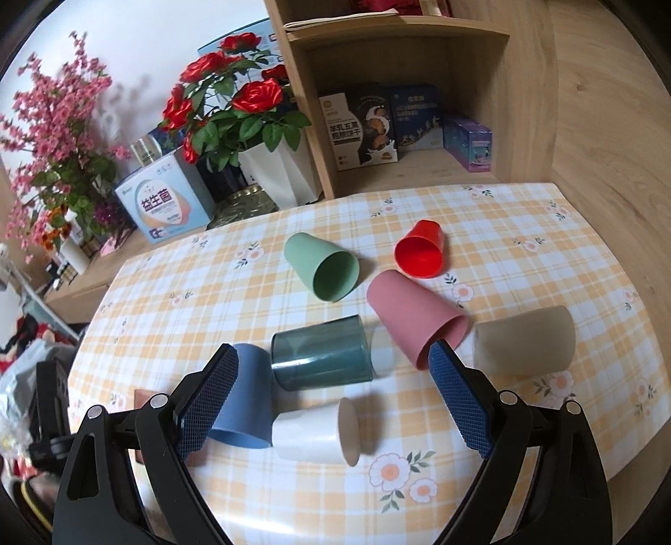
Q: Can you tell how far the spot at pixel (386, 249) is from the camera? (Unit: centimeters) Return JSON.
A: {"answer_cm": 39.5}
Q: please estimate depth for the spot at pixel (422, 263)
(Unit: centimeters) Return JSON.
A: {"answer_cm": 34.5}
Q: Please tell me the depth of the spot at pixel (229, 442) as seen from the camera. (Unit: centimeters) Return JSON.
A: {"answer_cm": 22.5}
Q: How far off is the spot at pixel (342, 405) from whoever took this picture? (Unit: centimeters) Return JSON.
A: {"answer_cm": 20.1}
